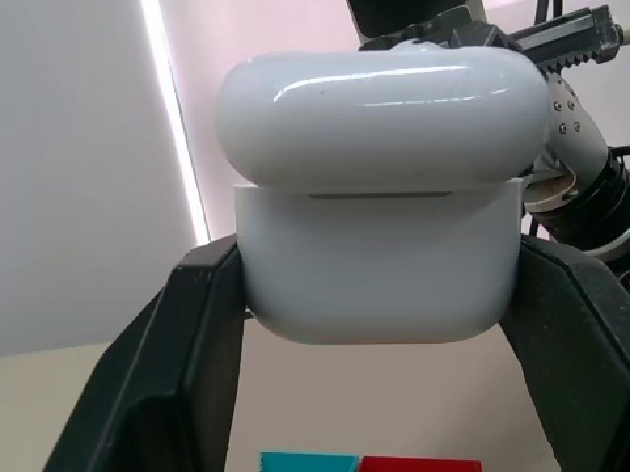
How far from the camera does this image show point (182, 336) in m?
0.07

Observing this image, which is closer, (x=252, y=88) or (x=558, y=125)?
(x=252, y=88)

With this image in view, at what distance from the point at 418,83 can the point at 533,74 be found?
0.058 feet

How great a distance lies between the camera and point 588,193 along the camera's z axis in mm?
288

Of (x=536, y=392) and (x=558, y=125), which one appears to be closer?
(x=536, y=392)

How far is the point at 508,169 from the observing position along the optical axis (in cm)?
7.6

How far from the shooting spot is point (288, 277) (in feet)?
0.29

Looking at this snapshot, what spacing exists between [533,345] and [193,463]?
0.06 m

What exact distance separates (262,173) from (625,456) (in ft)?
0.20

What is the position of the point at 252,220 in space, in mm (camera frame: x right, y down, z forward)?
(-11, -3, 89)

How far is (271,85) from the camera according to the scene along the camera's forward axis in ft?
0.24

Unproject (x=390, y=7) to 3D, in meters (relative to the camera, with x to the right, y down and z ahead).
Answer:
(0.027, -0.083, 0.183)

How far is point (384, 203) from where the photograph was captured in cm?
8.5

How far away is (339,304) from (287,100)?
37mm

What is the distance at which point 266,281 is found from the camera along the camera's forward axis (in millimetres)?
91

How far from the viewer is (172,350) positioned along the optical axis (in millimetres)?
65

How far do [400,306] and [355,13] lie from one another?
134 millimetres

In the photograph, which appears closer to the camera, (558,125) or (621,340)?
(621,340)

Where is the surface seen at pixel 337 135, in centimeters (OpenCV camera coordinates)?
(0.3, -1.4, 7.2)

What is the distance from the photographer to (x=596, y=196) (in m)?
0.29

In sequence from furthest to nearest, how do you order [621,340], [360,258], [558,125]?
[558,125]
[360,258]
[621,340]

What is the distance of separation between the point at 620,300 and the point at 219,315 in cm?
5.6

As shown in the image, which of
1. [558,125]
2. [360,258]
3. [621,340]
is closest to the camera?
[621,340]
